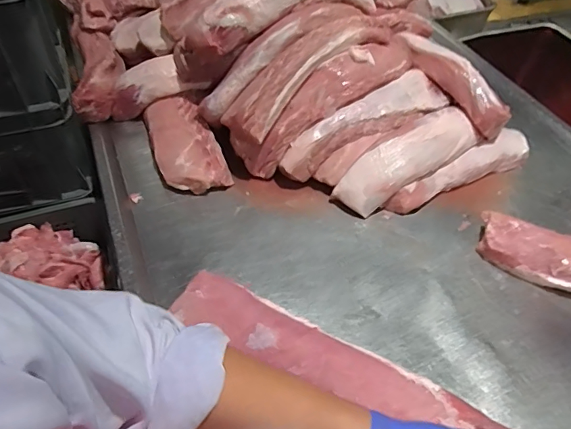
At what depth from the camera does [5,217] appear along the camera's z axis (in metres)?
0.976

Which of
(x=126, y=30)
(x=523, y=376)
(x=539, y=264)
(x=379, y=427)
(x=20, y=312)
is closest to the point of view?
(x=20, y=312)

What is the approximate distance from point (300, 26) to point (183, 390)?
2.679ft

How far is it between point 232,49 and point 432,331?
705 mm

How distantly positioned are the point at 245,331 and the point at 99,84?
2.325 ft

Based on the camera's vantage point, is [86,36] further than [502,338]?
Yes

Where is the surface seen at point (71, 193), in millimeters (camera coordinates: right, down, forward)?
(-485, -47, 1008)

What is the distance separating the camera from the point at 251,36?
99.8 cm

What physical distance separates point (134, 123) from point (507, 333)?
89.9 cm

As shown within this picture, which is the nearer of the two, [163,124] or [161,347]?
[161,347]

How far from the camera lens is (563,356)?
2.613 feet

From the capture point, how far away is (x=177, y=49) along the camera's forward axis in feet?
3.407

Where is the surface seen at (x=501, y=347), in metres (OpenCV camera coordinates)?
(0.368, 0.227, 0.800)

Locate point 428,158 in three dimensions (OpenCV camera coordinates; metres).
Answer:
(0.299, -0.117, 0.970)

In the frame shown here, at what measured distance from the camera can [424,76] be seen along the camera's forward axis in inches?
42.43

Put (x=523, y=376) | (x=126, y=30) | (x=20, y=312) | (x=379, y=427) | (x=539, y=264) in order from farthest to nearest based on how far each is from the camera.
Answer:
1. (x=126, y=30)
2. (x=539, y=264)
3. (x=523, y=376)
4. (x=379, y=427)
5. (x=20, y=312)

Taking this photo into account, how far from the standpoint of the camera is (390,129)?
987 mm

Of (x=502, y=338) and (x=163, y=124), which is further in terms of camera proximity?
(x=163, y=124)

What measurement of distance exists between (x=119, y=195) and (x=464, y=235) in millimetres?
730

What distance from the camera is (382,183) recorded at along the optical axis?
3.076ft

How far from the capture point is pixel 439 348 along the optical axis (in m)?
0.787

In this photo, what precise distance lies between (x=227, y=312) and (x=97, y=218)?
54.0 cm

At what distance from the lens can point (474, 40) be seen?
5.761 feet
